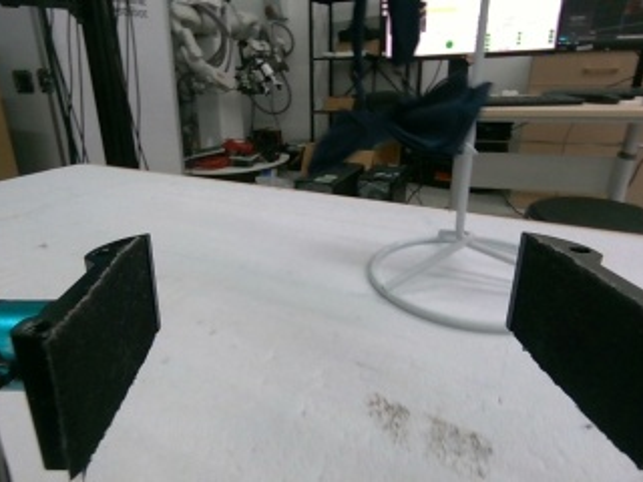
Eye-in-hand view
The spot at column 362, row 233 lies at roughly 0.394 m from the camera.
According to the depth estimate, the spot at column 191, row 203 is 0.479 m from the camera.
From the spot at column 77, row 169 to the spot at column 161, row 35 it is 2.110 m.
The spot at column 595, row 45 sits 1.587 m from the camera.
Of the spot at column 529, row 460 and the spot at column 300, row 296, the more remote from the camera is the spot at column 300, row 296.
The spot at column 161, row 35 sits 2.405 m from the camera.
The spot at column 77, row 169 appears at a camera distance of 0.657 m.
